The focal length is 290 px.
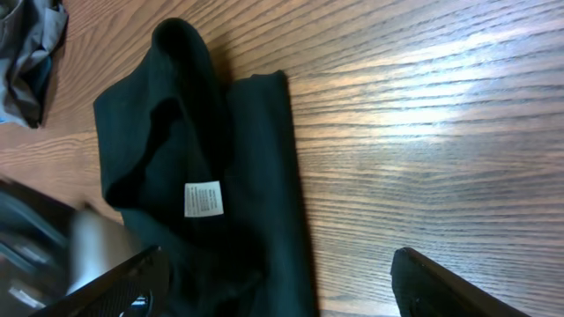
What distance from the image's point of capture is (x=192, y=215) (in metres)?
0.234

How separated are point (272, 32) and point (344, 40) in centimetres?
5.8

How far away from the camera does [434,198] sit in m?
0.171

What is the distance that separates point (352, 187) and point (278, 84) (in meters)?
0.093

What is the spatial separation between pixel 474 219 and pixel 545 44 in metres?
0.094

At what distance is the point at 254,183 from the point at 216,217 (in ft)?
0.142

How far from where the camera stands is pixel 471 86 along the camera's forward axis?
0.504 ft

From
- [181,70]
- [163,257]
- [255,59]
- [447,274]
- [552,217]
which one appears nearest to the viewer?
[447,274]

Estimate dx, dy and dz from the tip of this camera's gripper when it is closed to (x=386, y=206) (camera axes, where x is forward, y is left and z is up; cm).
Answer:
(9.2, -7.0, 0.3)

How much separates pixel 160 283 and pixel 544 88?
0.188m

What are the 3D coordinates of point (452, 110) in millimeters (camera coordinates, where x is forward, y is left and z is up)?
(159, -97, 26)

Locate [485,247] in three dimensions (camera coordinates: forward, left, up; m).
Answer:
(0.160, -0.116, -0.051)

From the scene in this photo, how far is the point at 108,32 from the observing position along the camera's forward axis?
1.102 ft

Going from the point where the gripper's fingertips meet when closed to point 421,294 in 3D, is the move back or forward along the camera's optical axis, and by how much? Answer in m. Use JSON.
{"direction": "back", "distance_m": 0.018}

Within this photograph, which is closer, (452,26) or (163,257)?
(163,257)

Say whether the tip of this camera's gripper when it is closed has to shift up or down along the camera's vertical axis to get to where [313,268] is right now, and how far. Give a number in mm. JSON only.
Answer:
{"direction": "down", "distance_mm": 52}

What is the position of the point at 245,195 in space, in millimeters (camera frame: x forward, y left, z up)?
(237, 28, -32)

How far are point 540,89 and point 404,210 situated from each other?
0.093 meters

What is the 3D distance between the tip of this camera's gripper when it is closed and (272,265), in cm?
14.5

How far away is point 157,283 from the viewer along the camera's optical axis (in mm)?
87

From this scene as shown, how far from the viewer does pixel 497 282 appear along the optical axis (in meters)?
0.159

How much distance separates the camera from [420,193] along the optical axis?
174 millimetres

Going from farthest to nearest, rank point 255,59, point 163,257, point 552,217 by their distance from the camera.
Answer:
point 255,59 → point 552,217 → point 163,257

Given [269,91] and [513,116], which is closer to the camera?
[513,116]

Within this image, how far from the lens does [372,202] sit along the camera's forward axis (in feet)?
0.629

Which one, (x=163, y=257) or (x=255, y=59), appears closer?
(x=163, y=257)

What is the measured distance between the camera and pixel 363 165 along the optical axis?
0.191 m
